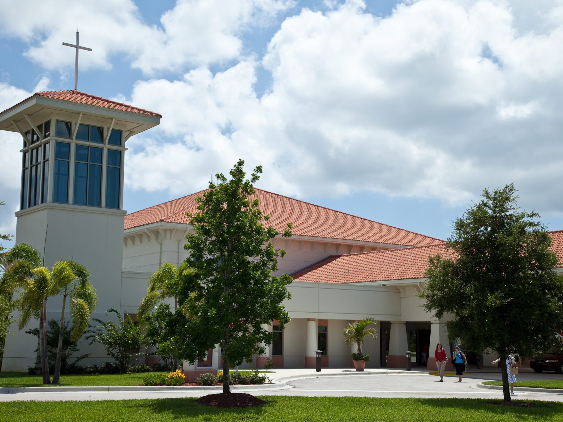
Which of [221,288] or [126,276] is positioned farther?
[126,276]

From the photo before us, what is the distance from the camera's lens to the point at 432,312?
3231cm

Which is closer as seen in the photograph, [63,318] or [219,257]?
[219,257]

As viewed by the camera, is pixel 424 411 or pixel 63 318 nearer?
pixel 424 411

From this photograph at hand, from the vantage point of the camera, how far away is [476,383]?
2511cm

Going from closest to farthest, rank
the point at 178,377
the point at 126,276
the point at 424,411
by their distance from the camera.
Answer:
the point at 424,411 < the point at 178,377 < the point at 126,276

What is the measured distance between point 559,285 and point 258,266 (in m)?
8.17

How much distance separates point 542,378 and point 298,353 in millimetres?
12507

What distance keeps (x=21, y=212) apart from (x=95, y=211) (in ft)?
12.4

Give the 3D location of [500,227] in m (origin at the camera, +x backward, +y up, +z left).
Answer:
(-17.89, -0.47, -6.15)

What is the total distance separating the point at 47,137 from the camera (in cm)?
2987

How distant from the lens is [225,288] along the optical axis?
17223 millimetres

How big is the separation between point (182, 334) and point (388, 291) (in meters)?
20.4

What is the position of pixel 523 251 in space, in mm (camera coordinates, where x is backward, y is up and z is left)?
(-17450, -1108, -6604)

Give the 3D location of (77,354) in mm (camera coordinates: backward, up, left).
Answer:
(-28585, -6355, 9062)

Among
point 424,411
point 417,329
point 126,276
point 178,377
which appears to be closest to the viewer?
point 424,411

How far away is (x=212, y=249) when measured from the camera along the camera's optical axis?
1748cm

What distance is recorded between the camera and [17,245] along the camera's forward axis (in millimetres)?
22838

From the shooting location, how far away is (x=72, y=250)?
29215 mm

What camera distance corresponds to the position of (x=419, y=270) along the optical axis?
34.3 meters

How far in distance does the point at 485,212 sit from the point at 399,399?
5796 mm

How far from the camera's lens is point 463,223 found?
18140 millimetres

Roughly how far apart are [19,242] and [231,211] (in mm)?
17375
